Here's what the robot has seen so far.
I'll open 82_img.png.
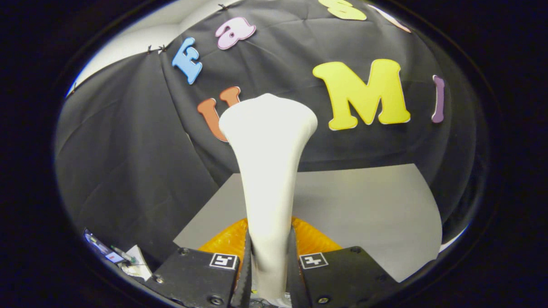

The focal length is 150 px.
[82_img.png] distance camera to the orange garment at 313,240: 8.6 cm.
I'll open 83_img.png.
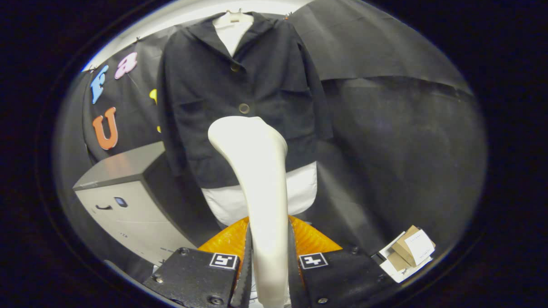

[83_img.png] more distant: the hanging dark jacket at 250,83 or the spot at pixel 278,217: The hanging dark jacket at 250,83.
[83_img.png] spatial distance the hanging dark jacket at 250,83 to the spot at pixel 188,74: 15.8 cm.
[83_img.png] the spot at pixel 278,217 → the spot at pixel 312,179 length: 30.0 cm.
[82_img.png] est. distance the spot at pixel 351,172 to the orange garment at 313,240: 27.8 cm.
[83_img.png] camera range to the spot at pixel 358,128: 51.7 cm.
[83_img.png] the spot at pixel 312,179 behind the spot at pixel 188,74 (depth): 14.7 cm.
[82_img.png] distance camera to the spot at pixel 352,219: 19.7 cm.
